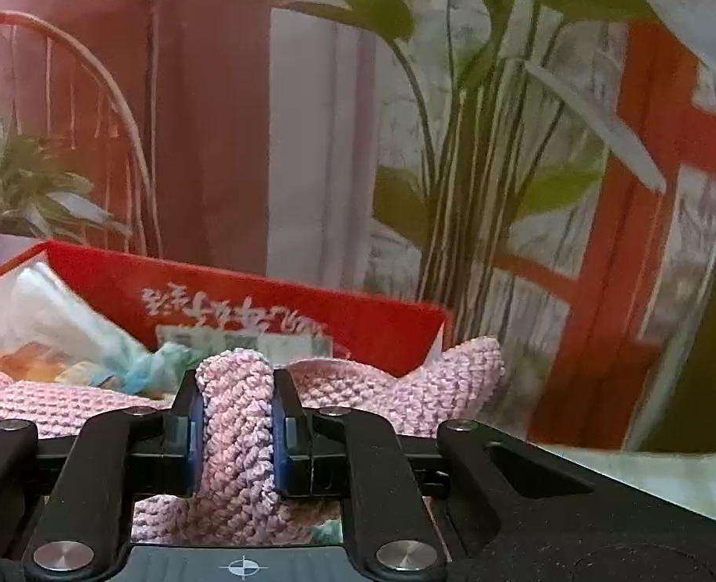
Q1. Tell me how far into the scene the point at <393, 327> sits, measured from the camera.
(a) 14.8 inches
(b) 23.4 inches
A1. (a)

Q2. is the point at <697, 21> nearer to camera compared to the point at <406, 168>
(a) Yes
(b) No
A2. (a)

Q3. how much behind the point at <596, 51> is the point at <432, 216>
(a) 4.1 inches
(b) 1.9 inches
(c) 0.9 inches
(d) 8.7 inches
A3. (a)

Q4. Give me the range from the camera to the point at <689, 206>.
(a) 15.9 inches
(b) 10.0 inches
A4. (a)

